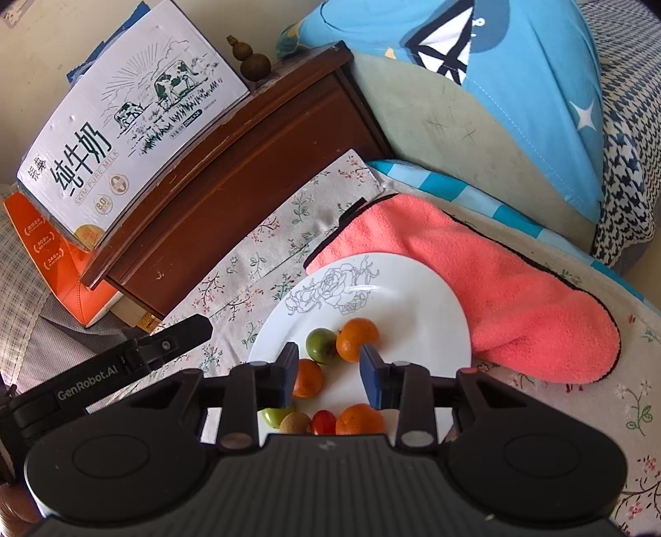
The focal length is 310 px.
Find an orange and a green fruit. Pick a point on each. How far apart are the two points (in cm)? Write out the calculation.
Orange: pixel (359, 331), depth ~ 21.3 cm
Green fruit: pixel (320, 343), depth ~ 23.1 cm
Offset in the image plane ~ 3.0 cm
Depth offset = 23.1 - 21.3 = 1.8 cm
Straight-line distance = sqrt(offset in the image plane**2 + depth offset**2) = sqrt(3.0**2 + 1.8**2) = 3.5 cm
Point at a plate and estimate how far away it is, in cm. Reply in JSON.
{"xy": [416, 312], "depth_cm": 22.0}
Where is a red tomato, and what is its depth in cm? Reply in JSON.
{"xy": [322, 420], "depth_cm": 20.0}
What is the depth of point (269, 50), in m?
0.56
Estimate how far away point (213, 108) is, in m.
0.35
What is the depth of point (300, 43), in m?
0.39
